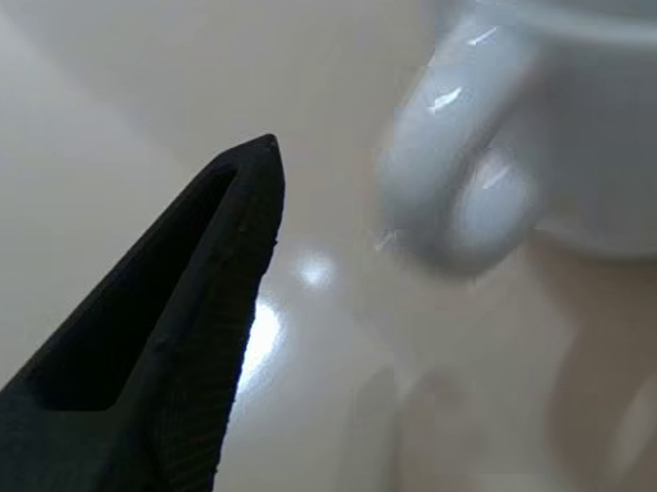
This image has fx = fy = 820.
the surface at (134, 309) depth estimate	10 cm
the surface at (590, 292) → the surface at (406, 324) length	4 cm
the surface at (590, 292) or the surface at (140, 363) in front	The surface at (140, 363)
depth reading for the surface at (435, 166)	11 cm
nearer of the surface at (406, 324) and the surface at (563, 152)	The surface at (563, 152)
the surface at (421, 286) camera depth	17 cm
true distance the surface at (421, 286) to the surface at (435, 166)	7 cm
